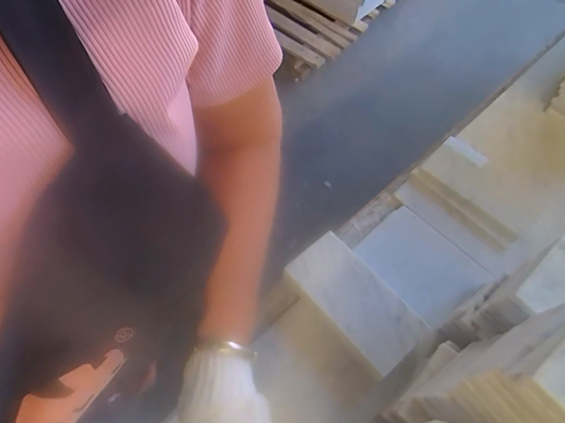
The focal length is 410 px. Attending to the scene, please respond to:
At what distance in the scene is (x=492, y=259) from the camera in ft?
1.728

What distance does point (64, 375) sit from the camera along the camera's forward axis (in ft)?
0.653

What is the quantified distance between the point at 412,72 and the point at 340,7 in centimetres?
47.5

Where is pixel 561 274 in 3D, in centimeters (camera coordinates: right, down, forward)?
(21.7, 4.9, 33.6)

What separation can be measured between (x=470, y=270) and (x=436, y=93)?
4.857ft

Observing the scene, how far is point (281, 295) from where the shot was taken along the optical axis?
50.7cm

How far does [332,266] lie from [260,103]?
0.219m

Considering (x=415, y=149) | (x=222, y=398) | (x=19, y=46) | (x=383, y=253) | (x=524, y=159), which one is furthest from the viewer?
(x=415, y=149)

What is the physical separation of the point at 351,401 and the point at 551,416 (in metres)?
0.256

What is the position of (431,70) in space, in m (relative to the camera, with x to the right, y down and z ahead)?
(0.642, -0.612, 1.828)

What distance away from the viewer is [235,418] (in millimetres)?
304

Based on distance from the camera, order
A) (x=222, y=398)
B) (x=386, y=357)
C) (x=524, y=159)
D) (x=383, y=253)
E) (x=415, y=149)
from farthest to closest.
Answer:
(x=415, y=149) > (x=524, y=159) > (x=383, y=253) > (x=386, y=357) > (x=222, y=398)

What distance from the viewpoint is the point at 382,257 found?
1.778 ft

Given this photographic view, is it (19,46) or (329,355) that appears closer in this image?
(19,46)

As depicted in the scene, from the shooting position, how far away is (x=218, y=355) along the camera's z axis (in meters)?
0.330

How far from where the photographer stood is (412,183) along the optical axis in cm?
58.5

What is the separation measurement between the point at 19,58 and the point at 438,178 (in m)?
0.525

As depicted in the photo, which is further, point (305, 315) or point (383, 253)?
point (383, 253)

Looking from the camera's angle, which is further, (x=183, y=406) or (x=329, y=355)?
(x=329, y=355)

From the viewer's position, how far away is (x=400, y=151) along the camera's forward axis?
5.752ft

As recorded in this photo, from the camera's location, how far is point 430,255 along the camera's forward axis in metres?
0.539

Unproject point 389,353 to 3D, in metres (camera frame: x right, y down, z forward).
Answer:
(0.111, 0.148, 0.433)

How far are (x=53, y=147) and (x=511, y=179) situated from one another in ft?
1.907
